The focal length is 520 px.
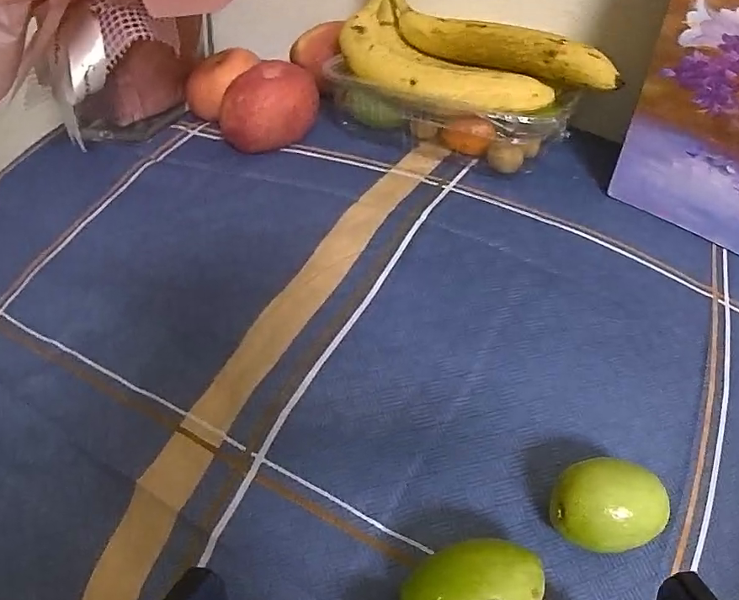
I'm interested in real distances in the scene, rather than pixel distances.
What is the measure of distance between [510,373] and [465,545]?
10.0 centimetres

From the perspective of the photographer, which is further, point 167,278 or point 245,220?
point 245,220

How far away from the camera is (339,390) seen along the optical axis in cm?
23.8

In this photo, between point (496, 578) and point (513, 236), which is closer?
point (496, 578)

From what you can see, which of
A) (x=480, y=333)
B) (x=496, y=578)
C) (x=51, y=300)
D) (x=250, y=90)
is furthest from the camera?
(x=250, y=90)

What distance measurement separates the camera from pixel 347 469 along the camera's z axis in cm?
21.1

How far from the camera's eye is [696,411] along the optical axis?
0.733 feet

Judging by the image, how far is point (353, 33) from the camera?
1.194 ft

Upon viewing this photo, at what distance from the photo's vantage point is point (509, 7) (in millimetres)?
379

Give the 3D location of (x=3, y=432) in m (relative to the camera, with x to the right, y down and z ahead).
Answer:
(-0.206, 0.058, 0.229)

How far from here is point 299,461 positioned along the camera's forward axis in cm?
21.4

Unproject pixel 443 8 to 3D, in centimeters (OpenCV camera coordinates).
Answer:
(5.3, -26.0, 40.0)

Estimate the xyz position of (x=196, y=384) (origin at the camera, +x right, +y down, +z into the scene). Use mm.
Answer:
(-86, 38, 243)

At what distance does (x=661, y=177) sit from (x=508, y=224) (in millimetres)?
127

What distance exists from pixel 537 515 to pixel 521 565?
0.141ft

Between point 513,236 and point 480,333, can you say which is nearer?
point 480,333

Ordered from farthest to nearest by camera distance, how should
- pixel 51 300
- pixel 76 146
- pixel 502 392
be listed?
pixel 76 146 → pixel 51 300 → pixel 502 392

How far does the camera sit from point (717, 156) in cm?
29.4

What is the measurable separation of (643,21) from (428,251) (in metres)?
0.28

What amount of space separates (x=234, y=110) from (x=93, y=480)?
10.71 inches

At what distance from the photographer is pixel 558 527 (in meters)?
0.18

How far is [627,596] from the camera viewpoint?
166mm

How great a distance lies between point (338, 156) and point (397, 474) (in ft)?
0.83
